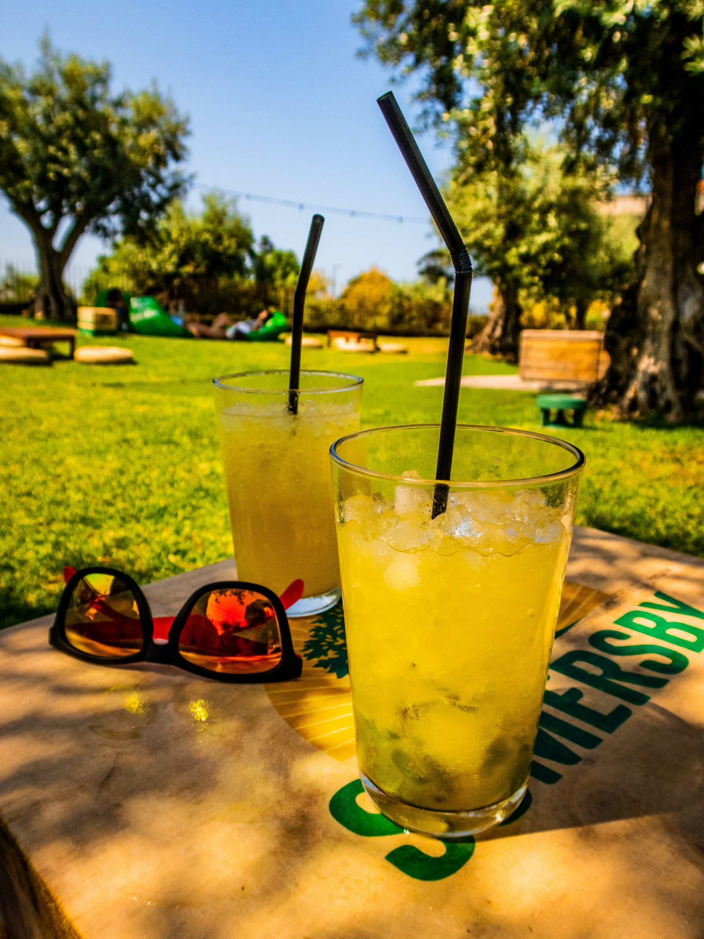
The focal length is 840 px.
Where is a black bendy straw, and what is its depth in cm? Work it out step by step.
Pixel: (459, 290)
Opposite edges: (388, 91), (444, 508)
Size in pixels = √((444 - 388)² + (508 - 91)²) = 421 px
Actual size ≈ 15.2 cm
Depth = focal length × actual size / size in pixels = 840 × 15.2 / 421 = 30.3 cm
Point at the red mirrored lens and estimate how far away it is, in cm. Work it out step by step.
Pixel: (232, 633)
Opposite edges: (182, 630), (280, 636)
Size in pixels = √((280 - 182)² + (636 - 630)²) = 98 px
Actual size ≈ 4.8 cm
Depth = focal length × actual size / size in pixels = 840 × 4.8 / 98 = 41.1 cm
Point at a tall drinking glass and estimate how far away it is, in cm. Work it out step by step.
Pixel: (451, 613)
Opposite edges: (440, 836), (460, 427)
Size in pixels = √((460 - 440)² + (836 - 427)²) = 409 px
Actual size ≈ 15.1 cm
Depth = focal length × actual size / size in pixels = 840 × 15.1 / 409 = 31.0 cm
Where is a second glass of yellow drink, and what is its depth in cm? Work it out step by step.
Pixel: (285, 477)
Opposite edges: (280, 370), (291, 614)
Size in pixels = √((291 - 280)² + (614 - 370)²) = 244 px
Actual size ≈ 13.4 cm
Depth = focal length × actual size / size in pixels = 840 × 13.4 / 244 = 46.1 cm
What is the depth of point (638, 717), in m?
0.385
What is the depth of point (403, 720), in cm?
31.4
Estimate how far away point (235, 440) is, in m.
0.455
